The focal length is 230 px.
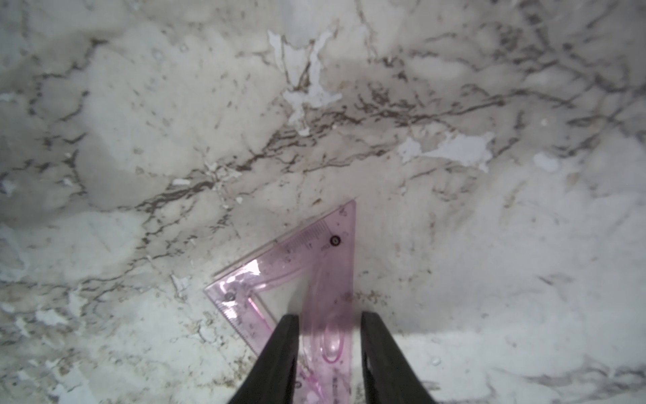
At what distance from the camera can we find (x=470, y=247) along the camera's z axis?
0.285ft

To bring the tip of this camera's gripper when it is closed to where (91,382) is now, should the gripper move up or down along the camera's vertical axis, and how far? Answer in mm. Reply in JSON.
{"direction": "down", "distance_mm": 30}

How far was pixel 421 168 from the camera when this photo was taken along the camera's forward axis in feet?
0.260

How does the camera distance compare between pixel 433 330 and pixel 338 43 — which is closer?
pixel 338 43

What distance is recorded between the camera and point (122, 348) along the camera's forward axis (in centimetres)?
10.1

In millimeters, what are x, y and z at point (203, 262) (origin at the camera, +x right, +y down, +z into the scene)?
(-48, 23, 90)

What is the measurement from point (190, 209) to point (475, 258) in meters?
0.110

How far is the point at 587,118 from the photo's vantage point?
74mm

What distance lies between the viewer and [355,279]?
0.298 feet

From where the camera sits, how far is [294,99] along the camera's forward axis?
0.074 meters

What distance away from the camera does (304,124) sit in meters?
0.076

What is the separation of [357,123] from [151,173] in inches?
2.94

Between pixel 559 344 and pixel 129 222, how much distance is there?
0.184m

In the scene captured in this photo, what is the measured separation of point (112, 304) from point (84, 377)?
4.5 cm

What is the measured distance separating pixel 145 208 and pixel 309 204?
61mm

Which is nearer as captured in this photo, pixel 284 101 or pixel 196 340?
pixel 284 101

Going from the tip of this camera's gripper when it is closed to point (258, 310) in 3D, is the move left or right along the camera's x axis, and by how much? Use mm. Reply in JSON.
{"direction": "left", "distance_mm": 29}

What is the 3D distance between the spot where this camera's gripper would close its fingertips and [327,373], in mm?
25

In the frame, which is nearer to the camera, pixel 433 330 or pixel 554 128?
pixel 554 128

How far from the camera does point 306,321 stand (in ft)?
0.316

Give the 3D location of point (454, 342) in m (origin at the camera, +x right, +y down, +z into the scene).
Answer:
(0.057, 0.058, 0.099)

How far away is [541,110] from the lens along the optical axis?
74mm

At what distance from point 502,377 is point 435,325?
0.044 metres

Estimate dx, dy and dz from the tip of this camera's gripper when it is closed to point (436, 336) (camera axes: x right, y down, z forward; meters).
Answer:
(0.048, 0.004, 0.003)

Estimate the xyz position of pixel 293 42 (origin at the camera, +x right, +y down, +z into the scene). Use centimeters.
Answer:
(-0.9, -4.5, 7.0)
